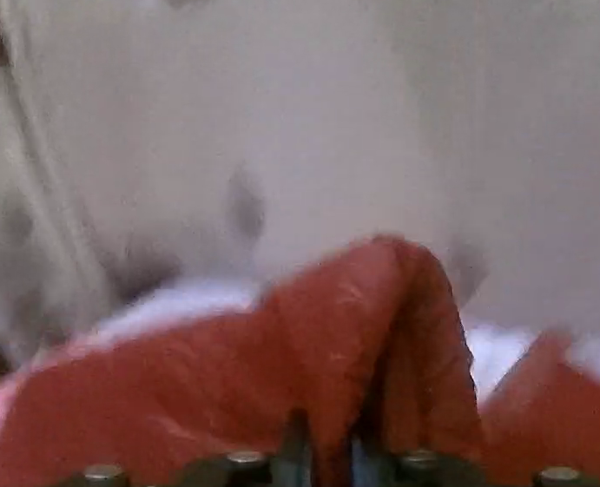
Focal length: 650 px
Comparing the surface at (598, 85) and the surface at (21, 179), the more distant object is the surface at (21, 179).
Weighing the surface at (253, 248) against the surface at (189, 30) for camera distance, the nearer is the surface at (189, 30).
In this photo, of the surface at (499, 284) and the surface at (182, 219), the one closer to the camera is the surface at (499, 284).
